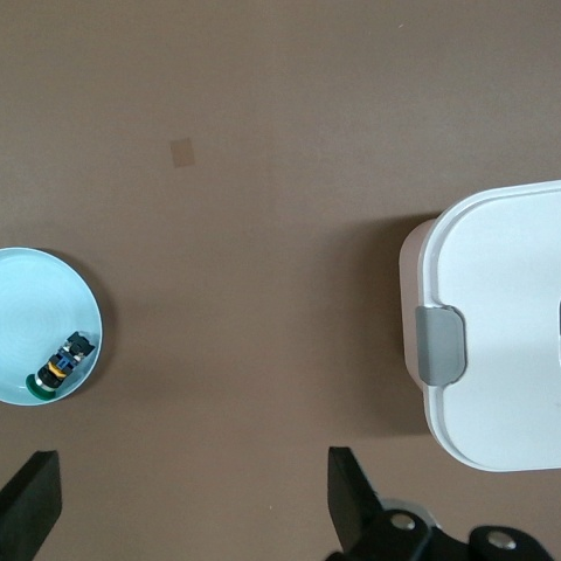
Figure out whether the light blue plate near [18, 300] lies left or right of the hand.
Measured against the claw, the light blue plate lies left.

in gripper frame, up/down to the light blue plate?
The tool-frame vertical offset from the gripper line to the light blue plate comes out to 1.2 cm up.

